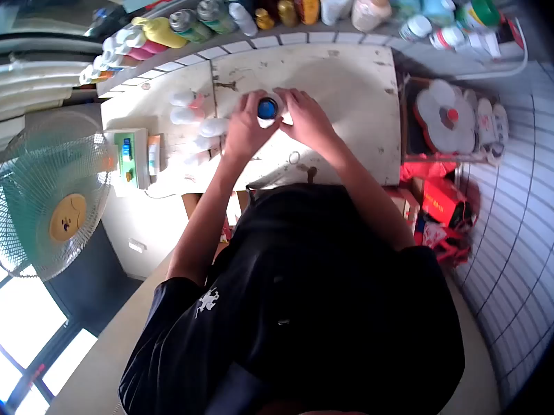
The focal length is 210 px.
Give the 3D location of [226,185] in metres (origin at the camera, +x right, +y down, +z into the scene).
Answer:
(-0.089, -0.040, 0.368)

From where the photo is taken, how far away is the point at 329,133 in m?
0.374

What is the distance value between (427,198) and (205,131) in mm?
1168

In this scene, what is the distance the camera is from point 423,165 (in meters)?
1.037

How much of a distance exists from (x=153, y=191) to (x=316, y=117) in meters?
0.940

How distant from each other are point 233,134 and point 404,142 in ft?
1.926

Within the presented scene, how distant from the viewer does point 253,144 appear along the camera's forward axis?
0.379 m

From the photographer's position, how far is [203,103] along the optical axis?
0.510 metres

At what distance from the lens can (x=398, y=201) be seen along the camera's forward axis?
1089 mm

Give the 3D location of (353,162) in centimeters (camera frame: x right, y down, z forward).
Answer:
(14.0, -8.0, 36.4)

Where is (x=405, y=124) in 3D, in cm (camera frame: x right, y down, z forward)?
(44.3, -27.3, 58.5)

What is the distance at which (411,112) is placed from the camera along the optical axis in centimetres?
56.9

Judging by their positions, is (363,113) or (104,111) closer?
(363,113)

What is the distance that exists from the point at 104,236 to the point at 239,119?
2240 mm

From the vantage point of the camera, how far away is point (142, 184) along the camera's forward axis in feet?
1.959

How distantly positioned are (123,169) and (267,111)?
521 mm

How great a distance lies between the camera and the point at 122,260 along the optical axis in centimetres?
181.9

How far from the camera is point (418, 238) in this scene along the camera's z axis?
122.2 centimetres

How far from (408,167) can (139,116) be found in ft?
4.312
